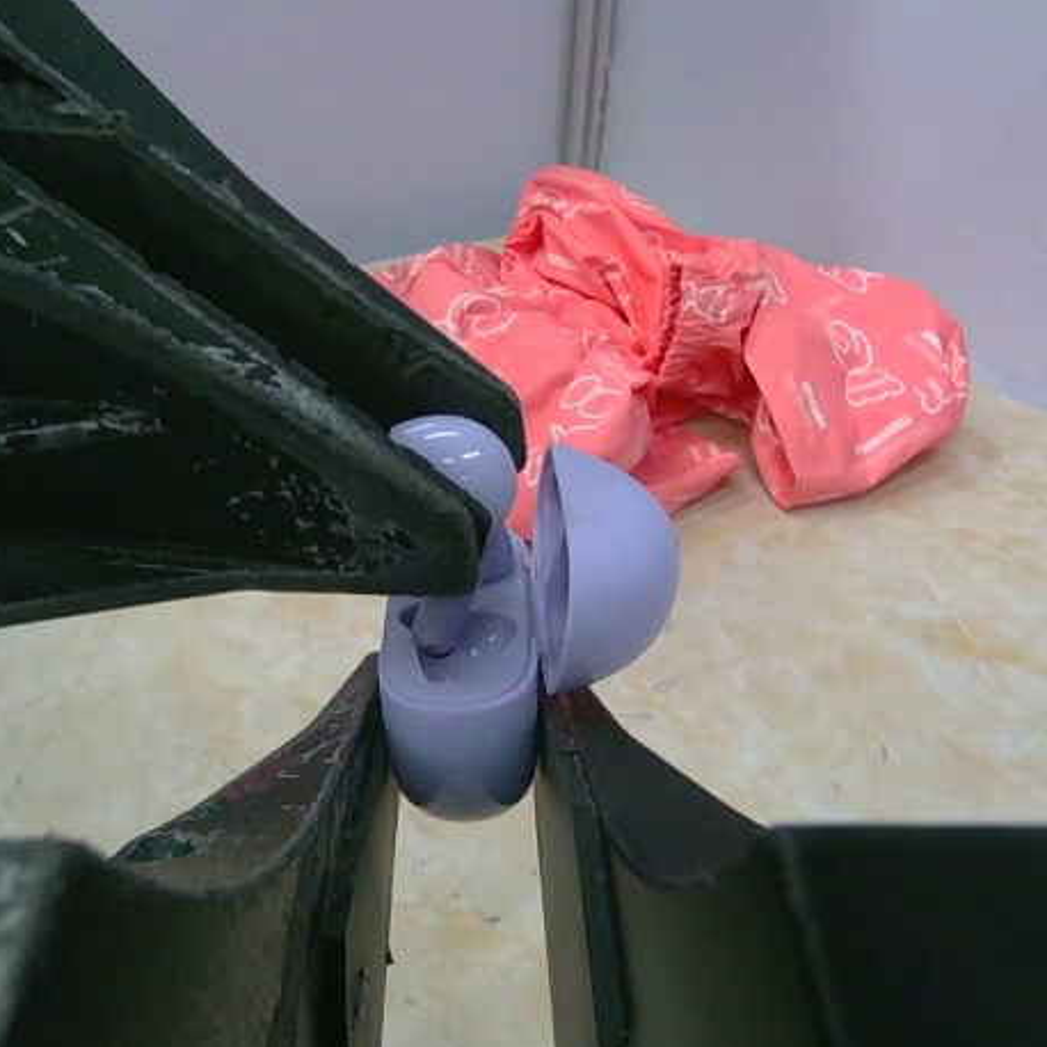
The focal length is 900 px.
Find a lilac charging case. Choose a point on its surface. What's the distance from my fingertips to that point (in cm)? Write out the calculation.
Where the fingertips would meet: at (478, 675), depth: about 14.9 cm
Lilac charging case: at (579, 604), depth: about 10.5 cm
Forward = object depth - fingertip depth = 10.5 - 14.9 = -4.4 cm
Right of the fingertips: about 1.3 cm
Down from the fingertips: about -1.4 cm
Total distance = sqrt(forward^2 + right^2 + down^2) = sqrt((-4.4)^2 + 1.3^2 + (-1.4)^2) = 4.8 cm
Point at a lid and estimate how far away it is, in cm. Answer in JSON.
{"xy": [604, 547], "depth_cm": 10.9}
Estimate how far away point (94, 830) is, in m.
0.319
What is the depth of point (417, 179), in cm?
81.8
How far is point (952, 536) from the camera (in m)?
0.479
